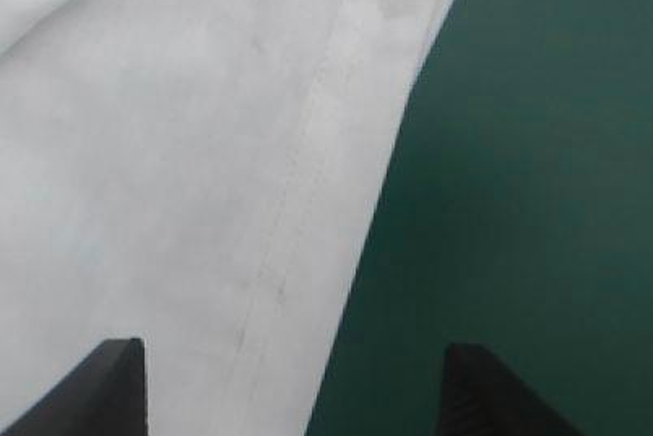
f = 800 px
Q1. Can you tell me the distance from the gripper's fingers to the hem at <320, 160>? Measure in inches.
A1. 3.0 inches

